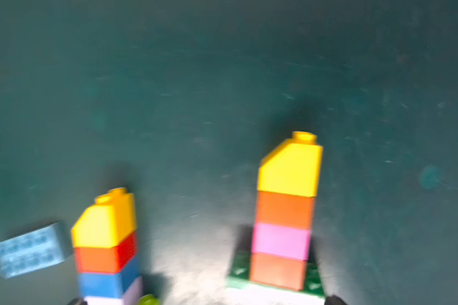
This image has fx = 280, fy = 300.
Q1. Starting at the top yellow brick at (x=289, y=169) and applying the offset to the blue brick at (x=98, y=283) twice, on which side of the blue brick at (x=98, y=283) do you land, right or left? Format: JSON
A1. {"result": "left"}

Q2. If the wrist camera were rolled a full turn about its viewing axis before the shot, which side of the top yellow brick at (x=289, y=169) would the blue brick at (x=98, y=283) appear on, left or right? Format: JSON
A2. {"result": "left"}

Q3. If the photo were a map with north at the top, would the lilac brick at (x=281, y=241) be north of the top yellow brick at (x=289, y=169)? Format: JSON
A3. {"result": "no"}

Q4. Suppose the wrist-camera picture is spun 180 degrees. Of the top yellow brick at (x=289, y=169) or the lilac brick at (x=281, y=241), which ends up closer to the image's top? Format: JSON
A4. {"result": "the lilac brick"}

